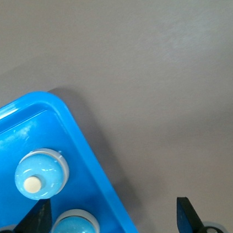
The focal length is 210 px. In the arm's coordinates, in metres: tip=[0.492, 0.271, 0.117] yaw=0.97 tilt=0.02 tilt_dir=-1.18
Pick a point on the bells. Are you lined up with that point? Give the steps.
Bells: at (41, 174)
Spot straight below the gripper: (120, 156)
Error right in the picture: about -0.089 m
Error up in the picture: about -0.009 m
Picture right, in the arm's axes = (cos(yaw), sin(yaw)) = (cos(0.97), sin(0.97)) = (0.565, 0.825)
Picture up, in the arm's axes = (-sin(yaw), cos(yaw)) = (-0.825, 0.565)
Move = error right * picture right + error up * picture up = -0.089 * (0.565, 0.825) + (-0.009) * (-0.825, 0.565) = (-0.043, -0.079) m
Goal = tip + move = (0.492, 0.271) + (-0.043, -0.079) = (0.449, 0.192) m
Length of the move = sqrt((-0.043)^2 + (-0.079)^2) = 0.090 m
Lined up (within 0.02 m)? 0.090 >= 0.02, so no
